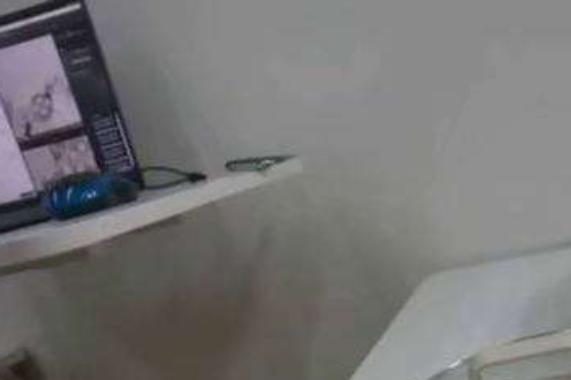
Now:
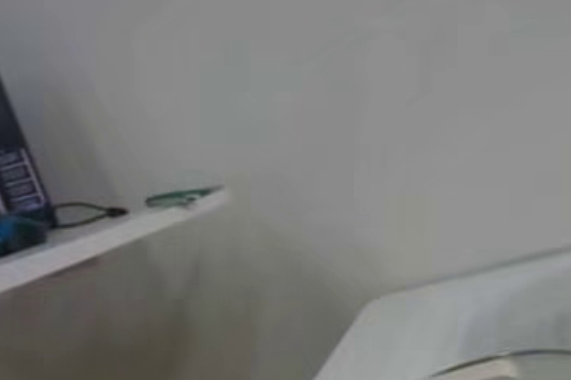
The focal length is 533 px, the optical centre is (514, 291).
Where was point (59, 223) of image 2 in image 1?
[145, 185]
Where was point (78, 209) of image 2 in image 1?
[162, 173]
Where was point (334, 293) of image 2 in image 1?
[395, 264]
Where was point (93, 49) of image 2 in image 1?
[182, 20]
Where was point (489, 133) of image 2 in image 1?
[556, 109]
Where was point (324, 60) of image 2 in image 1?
[397, 32]
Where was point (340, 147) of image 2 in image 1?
[408, 120]
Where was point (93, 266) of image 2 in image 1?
[174, 228]
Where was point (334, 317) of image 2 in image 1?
[393, 288]
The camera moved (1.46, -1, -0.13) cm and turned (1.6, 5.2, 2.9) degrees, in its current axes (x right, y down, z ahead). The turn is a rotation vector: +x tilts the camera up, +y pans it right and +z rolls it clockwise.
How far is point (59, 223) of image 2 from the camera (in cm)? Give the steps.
Same point in image 1: (145, 185)
Lens distortion: too large to triangulate
Depth ≈ 71.1 cm
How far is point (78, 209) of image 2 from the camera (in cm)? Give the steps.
Same point in image 1: (162, 173)
Lens distortion: too large to triangulate
Depth ≈ 73.1 cm
